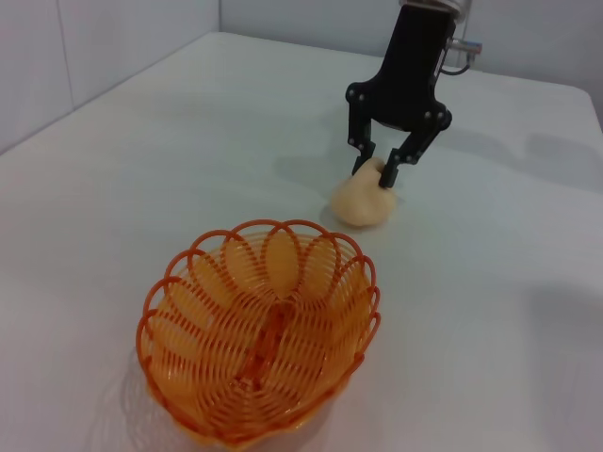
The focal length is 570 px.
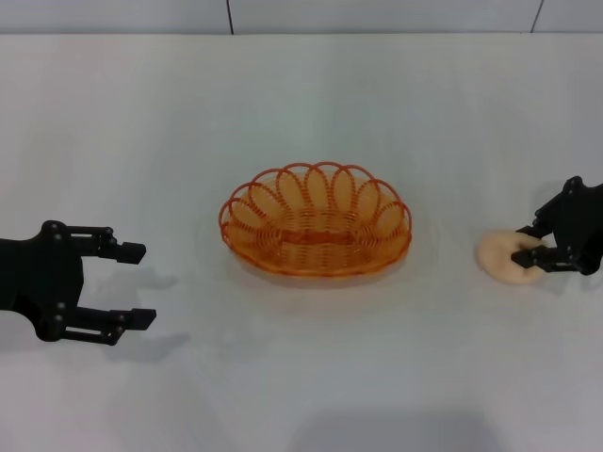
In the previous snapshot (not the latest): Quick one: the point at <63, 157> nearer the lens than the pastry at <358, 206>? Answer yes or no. no
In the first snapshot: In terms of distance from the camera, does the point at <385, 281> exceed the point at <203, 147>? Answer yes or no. no
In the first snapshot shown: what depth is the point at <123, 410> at about 12.9 inches
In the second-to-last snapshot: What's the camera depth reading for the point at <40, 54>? about 22.1 inches
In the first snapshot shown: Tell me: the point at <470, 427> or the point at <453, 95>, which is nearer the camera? the point at <470, 427>
